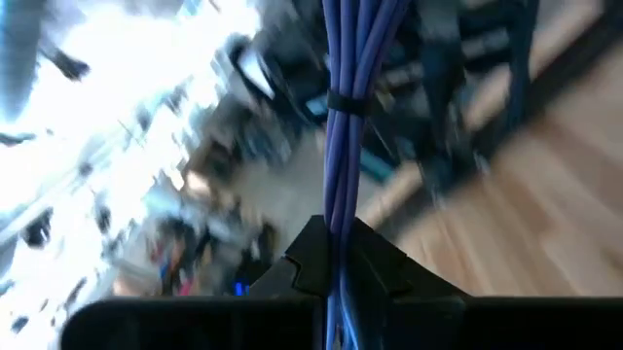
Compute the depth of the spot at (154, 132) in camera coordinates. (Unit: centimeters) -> approx. 362.1 cm
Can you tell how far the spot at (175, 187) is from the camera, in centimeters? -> approx. 391.0 cm
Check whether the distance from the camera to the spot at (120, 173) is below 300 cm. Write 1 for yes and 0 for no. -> 0
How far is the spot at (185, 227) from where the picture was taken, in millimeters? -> approx. 3835 mm
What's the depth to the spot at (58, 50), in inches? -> approx. 99.2 in
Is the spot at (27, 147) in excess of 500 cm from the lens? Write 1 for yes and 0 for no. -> 0
